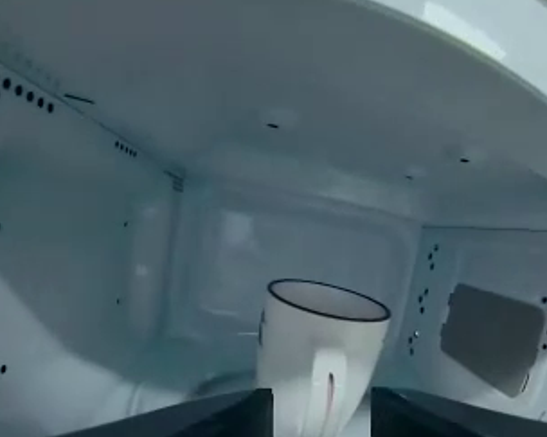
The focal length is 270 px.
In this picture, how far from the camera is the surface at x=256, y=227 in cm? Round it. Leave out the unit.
29
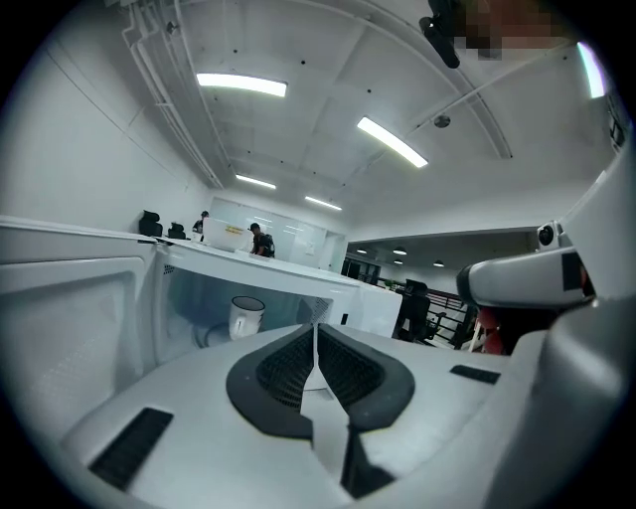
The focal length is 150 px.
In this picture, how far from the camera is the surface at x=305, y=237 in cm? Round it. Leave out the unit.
533
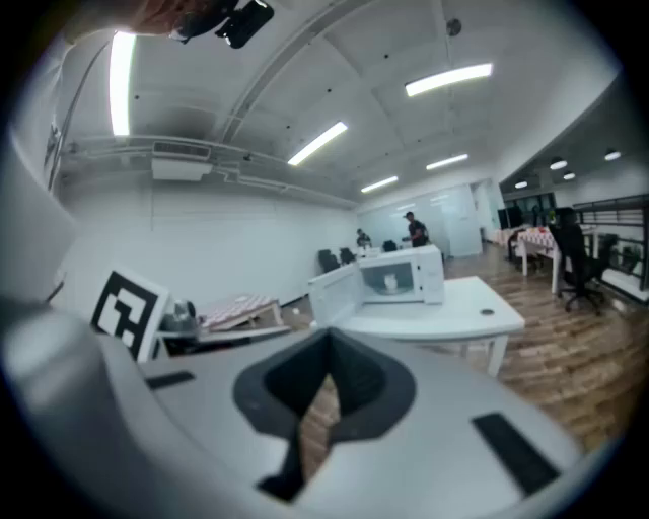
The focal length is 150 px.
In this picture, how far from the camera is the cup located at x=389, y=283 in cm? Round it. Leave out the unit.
84
